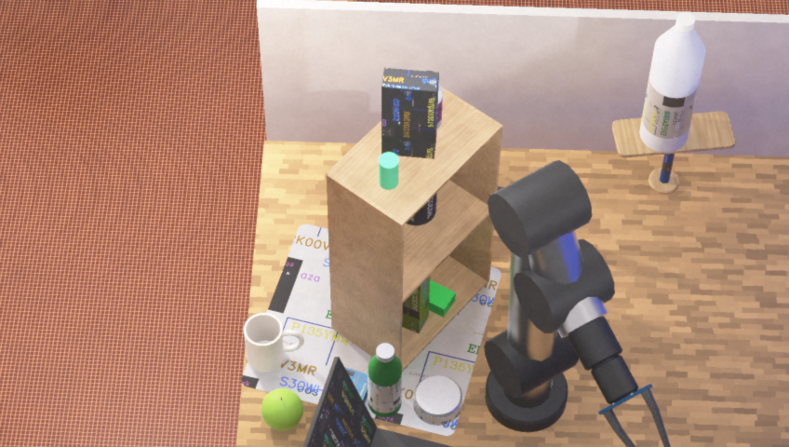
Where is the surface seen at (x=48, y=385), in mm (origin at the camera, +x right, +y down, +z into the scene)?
(-766, 358, 4286)

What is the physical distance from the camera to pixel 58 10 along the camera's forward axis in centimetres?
493.4

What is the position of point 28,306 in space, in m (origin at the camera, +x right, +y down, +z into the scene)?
(-0.835, 0.190, 4.407)

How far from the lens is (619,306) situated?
3480 mm

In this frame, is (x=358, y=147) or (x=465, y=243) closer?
(x=358, y=147)

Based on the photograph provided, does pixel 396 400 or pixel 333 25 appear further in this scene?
pixel 333 25

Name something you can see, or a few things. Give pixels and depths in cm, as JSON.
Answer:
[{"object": "bottle", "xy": [673, 87], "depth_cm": 334.9}]

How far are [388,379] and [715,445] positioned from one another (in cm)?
57.8

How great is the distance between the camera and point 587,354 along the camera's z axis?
2.997 meters

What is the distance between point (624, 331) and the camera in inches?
135.82

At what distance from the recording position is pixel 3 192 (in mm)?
4596

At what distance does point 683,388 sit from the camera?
3381mm

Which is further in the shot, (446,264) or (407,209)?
(446,264)

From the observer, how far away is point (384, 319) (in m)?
3.284

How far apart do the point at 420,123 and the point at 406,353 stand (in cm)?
54.2

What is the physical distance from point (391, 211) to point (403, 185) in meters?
0.055

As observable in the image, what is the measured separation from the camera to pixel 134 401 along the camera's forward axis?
4.263m

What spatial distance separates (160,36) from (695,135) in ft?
5.922
